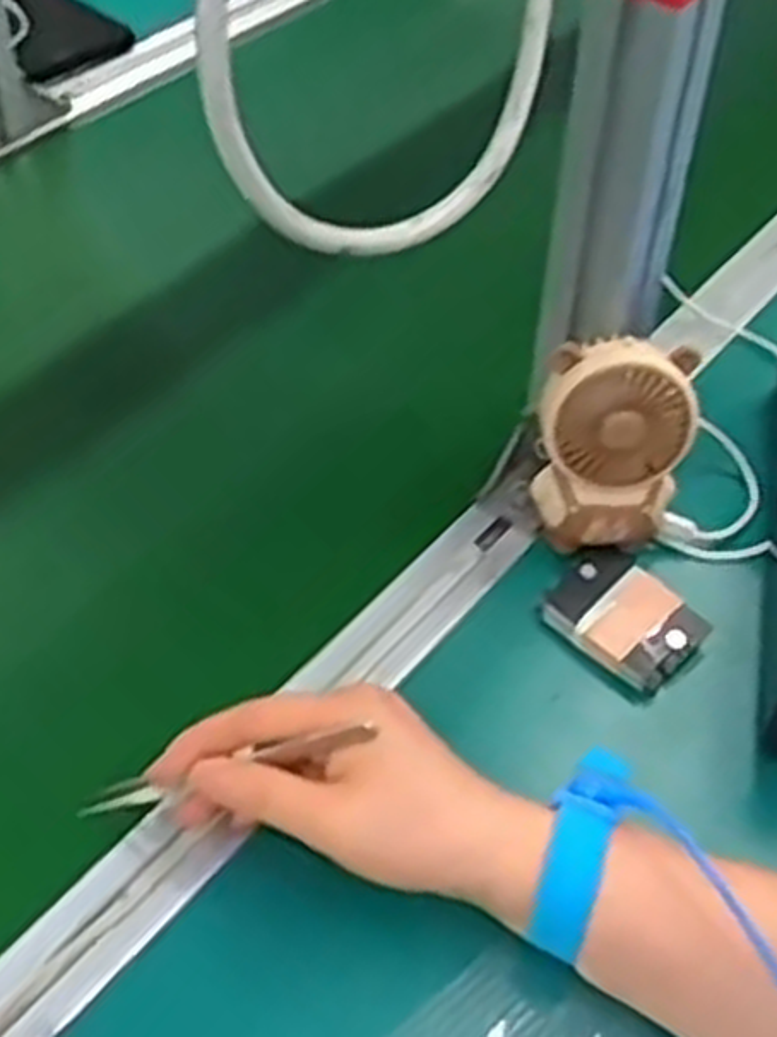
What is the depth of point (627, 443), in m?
0.583
